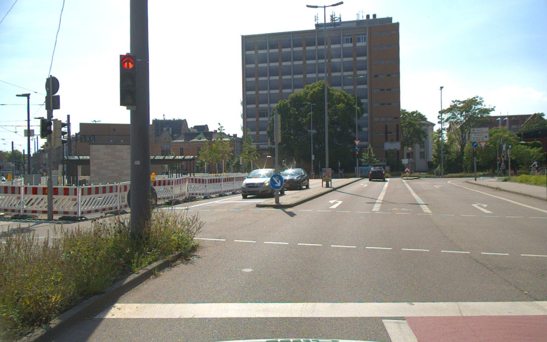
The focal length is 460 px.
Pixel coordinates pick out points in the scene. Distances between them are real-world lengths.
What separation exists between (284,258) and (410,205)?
12.2m

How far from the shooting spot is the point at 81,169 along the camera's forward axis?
4757 cm

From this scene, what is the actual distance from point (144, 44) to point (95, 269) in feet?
13.7

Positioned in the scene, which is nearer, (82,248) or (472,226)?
(82,248)

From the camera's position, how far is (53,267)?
185 inches

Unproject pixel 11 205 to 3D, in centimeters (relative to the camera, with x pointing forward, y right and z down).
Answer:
(1855, -1075, 144)

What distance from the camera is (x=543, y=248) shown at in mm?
9055

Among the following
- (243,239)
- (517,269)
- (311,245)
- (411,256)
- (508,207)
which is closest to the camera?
(517,269)

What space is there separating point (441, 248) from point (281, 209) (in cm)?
851

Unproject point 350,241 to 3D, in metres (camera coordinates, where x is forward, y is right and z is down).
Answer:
(9.66, 1.52, 1.46)

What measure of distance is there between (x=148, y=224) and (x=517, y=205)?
1674 centimetres

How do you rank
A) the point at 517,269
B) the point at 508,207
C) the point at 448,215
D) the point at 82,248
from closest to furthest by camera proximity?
1. the point at 82,248
2. the point at 517,269
3. the point at 448,215
4. the point at 508,207

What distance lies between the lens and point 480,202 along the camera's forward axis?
801 inches

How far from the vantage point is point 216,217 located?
14.6 metres

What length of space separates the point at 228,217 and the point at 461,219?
7040 mm

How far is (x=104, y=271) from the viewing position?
5.35 metres

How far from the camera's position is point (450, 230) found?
1146cm

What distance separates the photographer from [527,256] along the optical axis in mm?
8130

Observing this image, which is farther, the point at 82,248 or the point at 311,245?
the point at 311,245

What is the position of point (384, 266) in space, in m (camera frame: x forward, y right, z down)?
(7.26, 1.68, 1.48)

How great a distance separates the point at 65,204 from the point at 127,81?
1775cm

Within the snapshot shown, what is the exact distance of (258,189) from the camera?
23.4 meters

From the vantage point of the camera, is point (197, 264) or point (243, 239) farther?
point (243, 239)
